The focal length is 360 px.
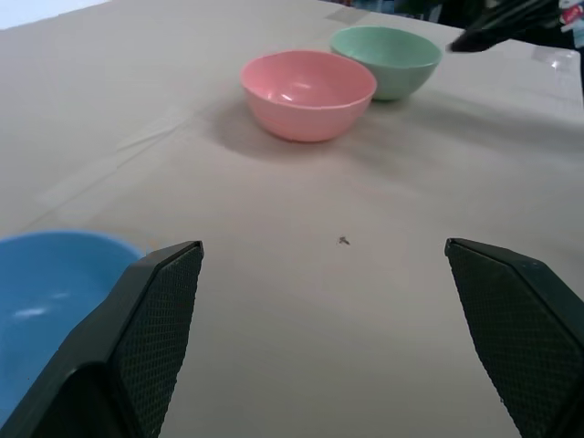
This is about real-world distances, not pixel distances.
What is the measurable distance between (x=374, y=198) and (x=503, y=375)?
0.25 metres

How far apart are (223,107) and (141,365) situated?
39.3 cm

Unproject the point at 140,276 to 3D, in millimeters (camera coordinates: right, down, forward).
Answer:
(-31, 12, 74)

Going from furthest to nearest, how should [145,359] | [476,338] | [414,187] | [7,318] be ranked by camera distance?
[414,187], [7,318], [476,338], [145,359]

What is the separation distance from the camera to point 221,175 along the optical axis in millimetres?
334

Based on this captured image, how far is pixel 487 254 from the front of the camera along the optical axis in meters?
0.08

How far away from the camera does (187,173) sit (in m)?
0.33

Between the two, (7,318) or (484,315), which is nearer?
(484,315)

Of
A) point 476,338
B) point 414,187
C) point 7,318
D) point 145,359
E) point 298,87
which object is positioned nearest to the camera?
point 145,359

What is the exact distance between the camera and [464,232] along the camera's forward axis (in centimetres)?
29.3

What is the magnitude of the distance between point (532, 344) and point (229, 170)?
30.0 centimetres

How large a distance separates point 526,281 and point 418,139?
34.5 centimetres

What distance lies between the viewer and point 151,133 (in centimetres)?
38.1

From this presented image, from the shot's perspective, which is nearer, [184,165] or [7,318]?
[7,318]

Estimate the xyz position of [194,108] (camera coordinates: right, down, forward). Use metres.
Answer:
(-0.113, -0.131, 0.418)

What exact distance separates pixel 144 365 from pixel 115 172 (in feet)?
1.02

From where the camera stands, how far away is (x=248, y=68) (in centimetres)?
38.5

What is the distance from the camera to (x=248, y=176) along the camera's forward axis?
0.33m

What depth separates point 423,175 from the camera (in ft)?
1.13

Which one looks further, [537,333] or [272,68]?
[272,68]

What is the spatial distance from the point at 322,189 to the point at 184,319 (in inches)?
9.76

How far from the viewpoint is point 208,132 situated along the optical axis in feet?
1.26

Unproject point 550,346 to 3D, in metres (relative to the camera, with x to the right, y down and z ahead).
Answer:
(0.046, 0.022, 0.063)
